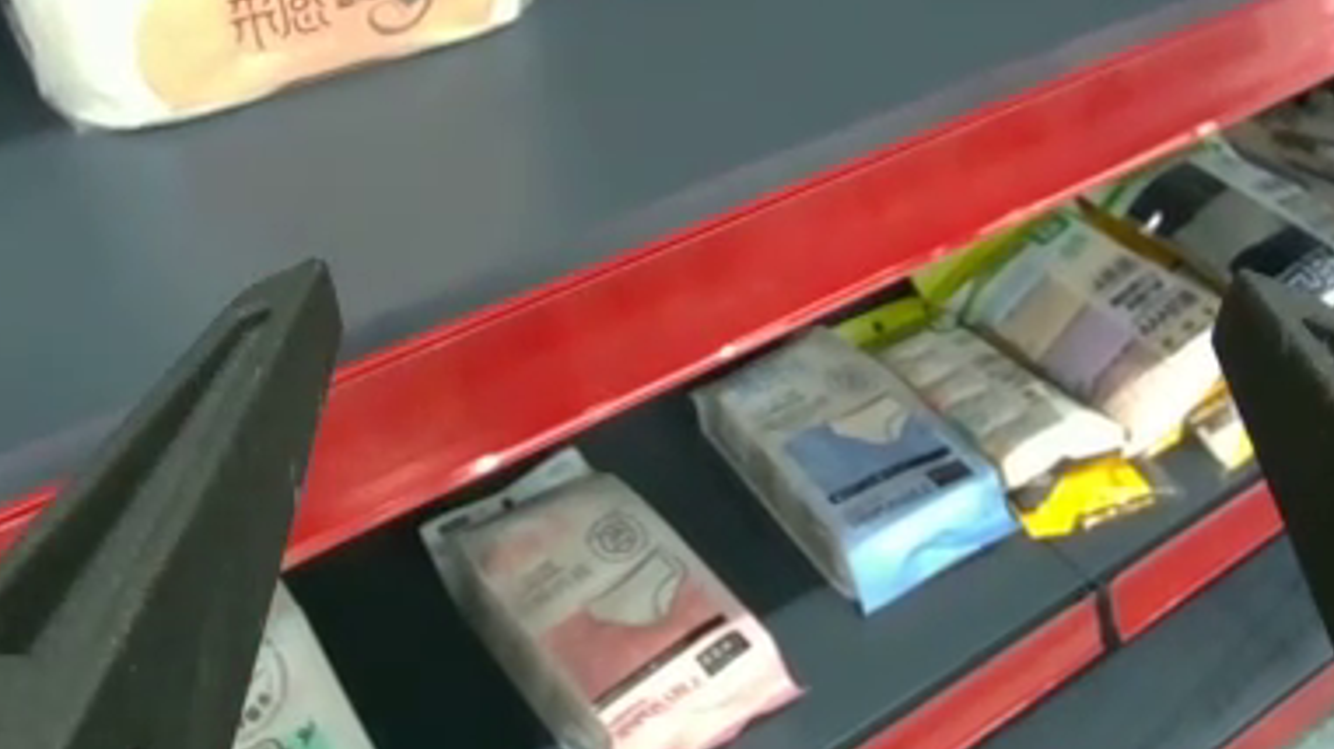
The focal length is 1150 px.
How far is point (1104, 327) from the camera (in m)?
0.808
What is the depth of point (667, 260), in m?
0.320
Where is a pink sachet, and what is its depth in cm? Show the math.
Location: (614, 628)
Opposite edges: (515, 681), (691, 553)
Span in pixels = √((691 − 515)² + (681 − 553)²) = 218 px
Physical span ≈ 12.7 cm
Depth = focal length × physical span ÷ span in pixels = 1150 × 12.7 ÷ 218 = 67.0 cm
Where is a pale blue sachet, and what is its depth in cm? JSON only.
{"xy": [859, 467], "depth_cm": 73.9}
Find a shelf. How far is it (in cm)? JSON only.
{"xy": [737, 61], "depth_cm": 37.4}
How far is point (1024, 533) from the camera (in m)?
0.752
